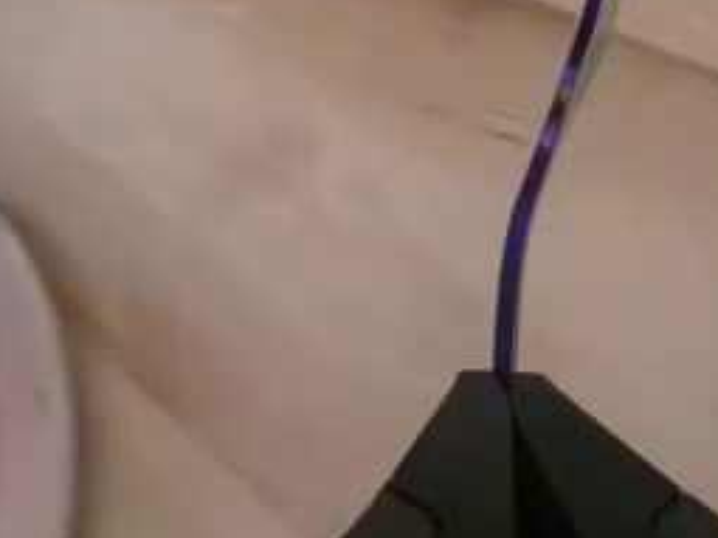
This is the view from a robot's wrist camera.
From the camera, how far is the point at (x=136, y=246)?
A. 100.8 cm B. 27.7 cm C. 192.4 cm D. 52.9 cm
B

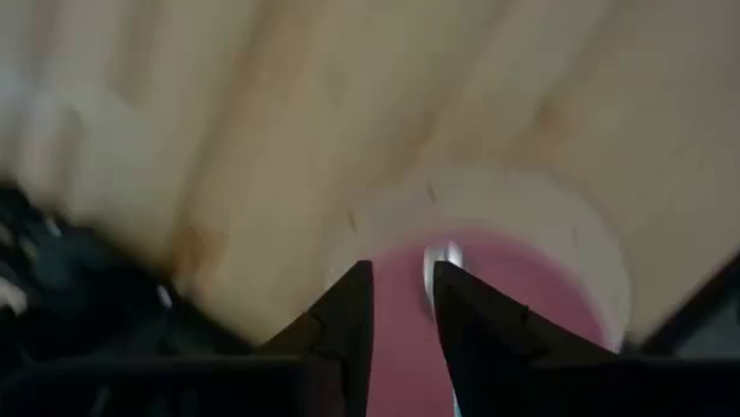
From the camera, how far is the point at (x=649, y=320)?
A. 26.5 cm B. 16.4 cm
A

